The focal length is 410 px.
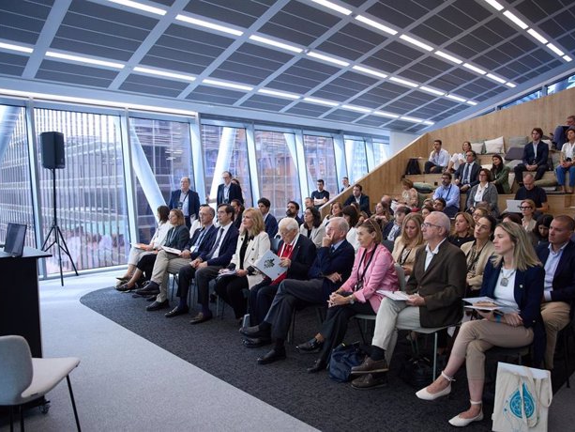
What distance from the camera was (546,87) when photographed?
11.8 m

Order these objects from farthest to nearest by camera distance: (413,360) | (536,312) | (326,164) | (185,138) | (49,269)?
(326,164)
(185,138)
(49,269)
(413,360)
(536,312)

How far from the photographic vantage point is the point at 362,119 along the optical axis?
12928 millimetres

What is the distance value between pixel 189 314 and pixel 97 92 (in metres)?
5.46

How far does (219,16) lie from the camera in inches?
273

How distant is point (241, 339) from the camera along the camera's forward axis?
13.4 ft

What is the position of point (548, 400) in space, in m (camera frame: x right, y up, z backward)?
(1.42, -1.01, -2.21)

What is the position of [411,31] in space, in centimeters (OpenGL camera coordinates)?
(259, 385, -854)

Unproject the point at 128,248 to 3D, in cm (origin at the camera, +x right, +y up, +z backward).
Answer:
(-338, -69, -895)

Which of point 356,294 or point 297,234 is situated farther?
point 297,234

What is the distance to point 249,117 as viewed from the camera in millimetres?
10930

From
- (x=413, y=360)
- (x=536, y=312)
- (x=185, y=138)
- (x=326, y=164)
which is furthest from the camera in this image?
(x=326, y=164)

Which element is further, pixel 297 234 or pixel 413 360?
pixel 297 234

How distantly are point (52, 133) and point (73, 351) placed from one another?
13.5 ft

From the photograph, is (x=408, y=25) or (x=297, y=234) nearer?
(x=297, y=234)

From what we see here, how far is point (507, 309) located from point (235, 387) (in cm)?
197

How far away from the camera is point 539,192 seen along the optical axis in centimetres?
603

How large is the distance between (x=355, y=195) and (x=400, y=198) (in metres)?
0.95

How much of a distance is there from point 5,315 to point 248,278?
2229 mm

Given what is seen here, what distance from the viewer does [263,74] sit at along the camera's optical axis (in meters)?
9.09

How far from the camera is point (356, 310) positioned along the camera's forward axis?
132 inches

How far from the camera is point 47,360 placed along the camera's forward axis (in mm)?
2345

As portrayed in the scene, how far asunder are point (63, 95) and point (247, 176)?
475 centimetres
